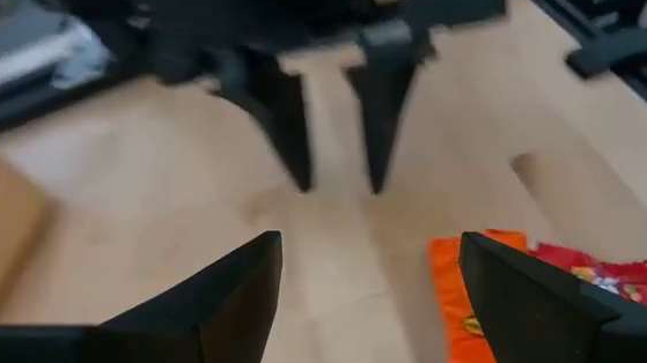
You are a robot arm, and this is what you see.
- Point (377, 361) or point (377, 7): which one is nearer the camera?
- Point (377, 7).
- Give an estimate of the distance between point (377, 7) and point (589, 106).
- 173 mm.
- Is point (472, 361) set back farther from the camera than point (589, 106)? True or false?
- False.
